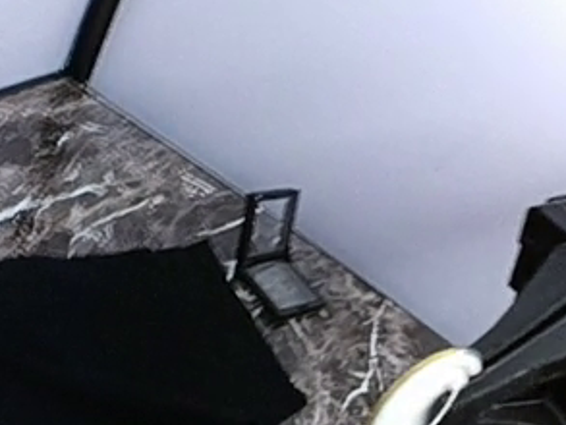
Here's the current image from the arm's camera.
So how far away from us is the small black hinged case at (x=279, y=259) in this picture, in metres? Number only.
0.670
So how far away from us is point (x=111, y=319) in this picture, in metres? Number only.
0.497
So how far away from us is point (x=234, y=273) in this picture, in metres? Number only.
0.629
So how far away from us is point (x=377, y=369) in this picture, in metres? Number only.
0.620
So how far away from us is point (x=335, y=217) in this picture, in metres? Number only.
0.801
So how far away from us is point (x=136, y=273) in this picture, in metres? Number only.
0.555
